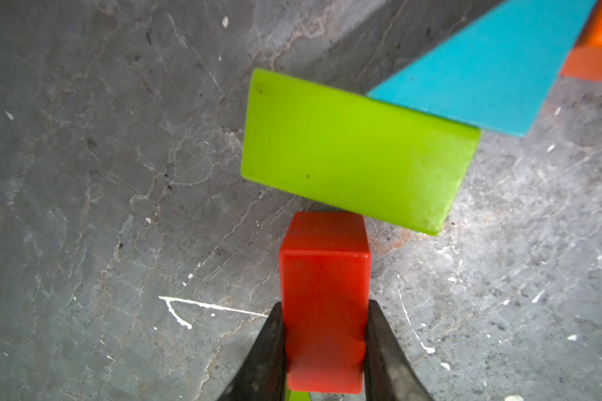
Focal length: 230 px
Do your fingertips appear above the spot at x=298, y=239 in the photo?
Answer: no
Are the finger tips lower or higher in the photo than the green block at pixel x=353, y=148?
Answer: lower
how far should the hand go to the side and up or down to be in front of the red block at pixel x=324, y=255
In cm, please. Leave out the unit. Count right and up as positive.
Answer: [+0.0, +3.8]
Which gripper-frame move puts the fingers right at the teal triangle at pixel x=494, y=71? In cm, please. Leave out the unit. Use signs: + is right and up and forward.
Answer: [+3.8, +8.7, -0.5]
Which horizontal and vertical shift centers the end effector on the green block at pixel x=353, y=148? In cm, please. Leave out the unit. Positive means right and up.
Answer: [+0.7, +7.0]
